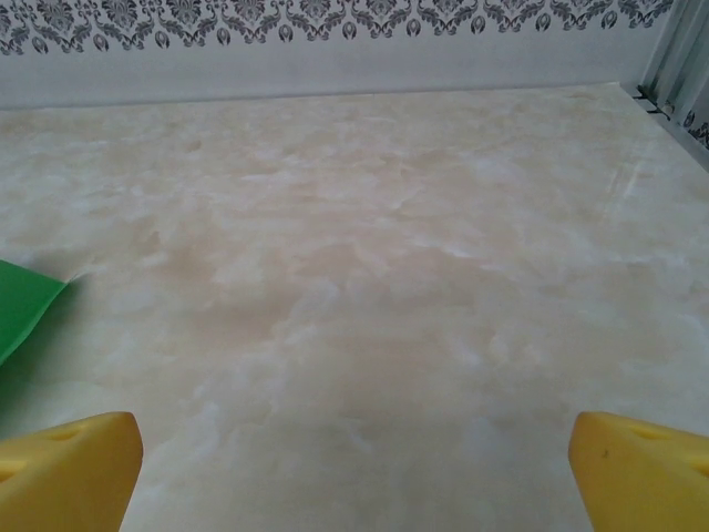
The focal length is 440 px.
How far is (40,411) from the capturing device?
0.623ft

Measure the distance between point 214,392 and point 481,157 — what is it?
242 mm

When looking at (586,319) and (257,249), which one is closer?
(586,319)

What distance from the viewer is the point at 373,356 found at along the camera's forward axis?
20.3 centimetres

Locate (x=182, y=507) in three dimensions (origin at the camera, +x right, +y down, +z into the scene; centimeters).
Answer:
(-6.4, 8.8, 16.0)

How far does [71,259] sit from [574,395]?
0.280 metres

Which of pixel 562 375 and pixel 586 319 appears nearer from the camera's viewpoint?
pixel 562 375

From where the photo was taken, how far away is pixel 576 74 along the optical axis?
0.424m

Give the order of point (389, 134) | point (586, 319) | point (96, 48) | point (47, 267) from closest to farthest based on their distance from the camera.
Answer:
point (586, 319) → point (47, 267) → point (389, 134) → point (96, 48)

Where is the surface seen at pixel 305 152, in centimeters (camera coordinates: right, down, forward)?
(-3.8, -9.1, 33.4)

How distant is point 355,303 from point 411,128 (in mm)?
190

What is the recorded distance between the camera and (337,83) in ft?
1.401

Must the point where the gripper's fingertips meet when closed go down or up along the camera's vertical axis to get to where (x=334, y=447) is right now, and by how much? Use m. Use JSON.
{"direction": "down", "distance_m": 0.035}

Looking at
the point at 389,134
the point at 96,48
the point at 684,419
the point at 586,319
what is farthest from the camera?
the point at 96,48

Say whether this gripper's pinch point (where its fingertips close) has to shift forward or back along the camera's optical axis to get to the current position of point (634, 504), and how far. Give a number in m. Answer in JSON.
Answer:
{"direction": "back", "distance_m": 0.018}

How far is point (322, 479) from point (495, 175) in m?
0.228

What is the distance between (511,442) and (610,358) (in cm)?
6.6

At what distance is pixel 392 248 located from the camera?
254 mm

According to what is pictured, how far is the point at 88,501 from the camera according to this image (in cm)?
7.7

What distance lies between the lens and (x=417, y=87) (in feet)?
1.405

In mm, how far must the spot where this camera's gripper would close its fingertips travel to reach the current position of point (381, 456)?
86

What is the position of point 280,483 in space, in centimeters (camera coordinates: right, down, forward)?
(-2.8, 8.1, 16.5)

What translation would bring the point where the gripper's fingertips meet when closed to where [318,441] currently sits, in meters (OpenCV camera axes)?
(-0.015, 0.034, 0.083)

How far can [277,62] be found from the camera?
0.419 meters

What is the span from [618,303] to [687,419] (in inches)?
2.44

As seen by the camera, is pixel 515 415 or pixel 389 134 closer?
pixel 515 415

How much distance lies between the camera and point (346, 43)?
411 millimetres
